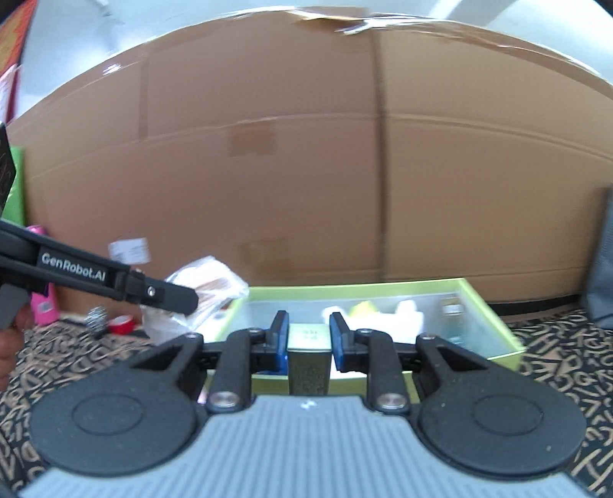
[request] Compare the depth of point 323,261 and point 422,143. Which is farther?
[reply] Of point 323,261 and point 422,143, the more distant from the viewpoint is point 323,261.
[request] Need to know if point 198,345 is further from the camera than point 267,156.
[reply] no
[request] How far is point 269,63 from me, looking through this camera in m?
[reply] Along the camera's viewing axis, point 269,63 is 0.32 m out.
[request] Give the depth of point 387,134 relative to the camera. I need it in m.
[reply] The estimated depth of point 387,134 from the camera is 0.34 m.
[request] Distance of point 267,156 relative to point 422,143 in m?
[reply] In the real scene, point 422,143 and point 267,156 are separated by 0.20 m, point to point.
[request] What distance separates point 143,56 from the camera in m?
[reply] Point 143,56 sits 0.31 m from the camera.
